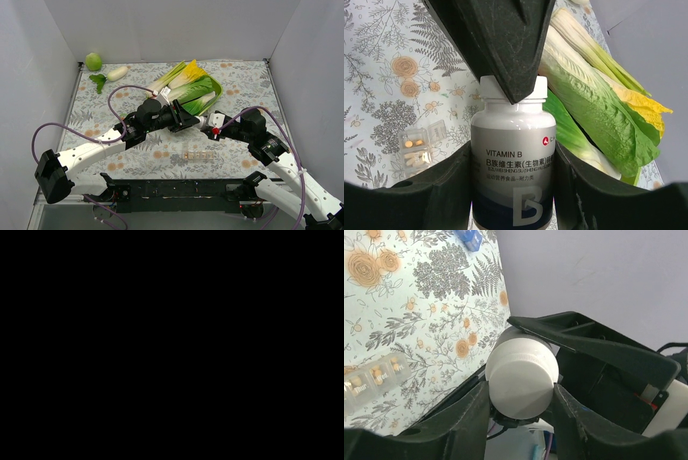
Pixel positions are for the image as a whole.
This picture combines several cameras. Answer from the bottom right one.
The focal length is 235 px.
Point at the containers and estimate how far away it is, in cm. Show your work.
Pixel: (372, 379)
Edge pixels: (360, 367), (375, 398)
Size in the image = √((375 - 360)² + (398 - 367)²) = 34 px
Physical size ≈ 4.4 cm
Distance = focal length × physical size / size in the image = 235 × 4.4 / 34 = 30.4 cm
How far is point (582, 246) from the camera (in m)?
0.559
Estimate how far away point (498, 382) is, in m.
0.135
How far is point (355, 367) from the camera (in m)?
0.295
